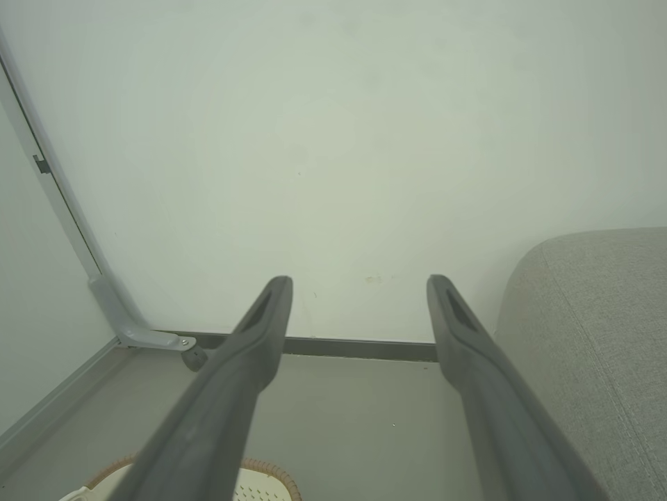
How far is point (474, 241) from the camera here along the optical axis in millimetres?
564

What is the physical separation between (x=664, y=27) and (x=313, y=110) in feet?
1.568

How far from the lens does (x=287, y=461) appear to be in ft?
1.861

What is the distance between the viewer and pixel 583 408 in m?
0.243

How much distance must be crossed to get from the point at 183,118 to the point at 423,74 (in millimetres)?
411

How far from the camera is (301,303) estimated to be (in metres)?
0.739

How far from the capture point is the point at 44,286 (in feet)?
2.384

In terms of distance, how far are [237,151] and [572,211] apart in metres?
0.568

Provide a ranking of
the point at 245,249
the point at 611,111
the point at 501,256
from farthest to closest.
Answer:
the point at 245,249 → the point at 501,256 → the point at 611,111

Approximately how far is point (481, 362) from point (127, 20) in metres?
0.727

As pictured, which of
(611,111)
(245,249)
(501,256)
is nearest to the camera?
(611,111)

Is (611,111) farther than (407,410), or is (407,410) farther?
(407,410)

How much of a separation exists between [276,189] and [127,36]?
12.95 inches

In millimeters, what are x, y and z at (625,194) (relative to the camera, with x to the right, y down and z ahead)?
(441, -87, 460)

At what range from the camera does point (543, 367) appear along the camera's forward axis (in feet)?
1.047

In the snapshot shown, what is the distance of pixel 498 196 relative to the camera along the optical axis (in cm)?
52.0

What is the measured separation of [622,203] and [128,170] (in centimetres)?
87.4

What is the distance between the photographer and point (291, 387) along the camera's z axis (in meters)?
0.718

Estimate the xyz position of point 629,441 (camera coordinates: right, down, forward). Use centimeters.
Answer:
(20.5, 13.2, 19.6)

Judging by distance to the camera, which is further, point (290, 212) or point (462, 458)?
point (290, 212)

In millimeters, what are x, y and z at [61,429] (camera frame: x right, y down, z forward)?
(-571, 375, 717)

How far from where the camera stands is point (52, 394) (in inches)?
28.31

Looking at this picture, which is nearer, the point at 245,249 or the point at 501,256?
the point at 501,256
